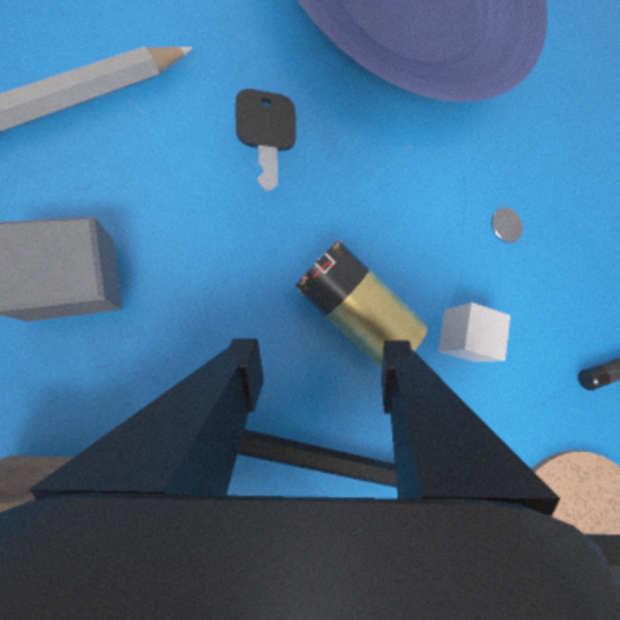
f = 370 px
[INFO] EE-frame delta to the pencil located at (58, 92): left by 94 mm, up by 77 mm, forward by 52 mm
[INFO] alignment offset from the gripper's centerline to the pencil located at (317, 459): left by 3 mm, down by 43 mm
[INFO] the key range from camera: 159 mm
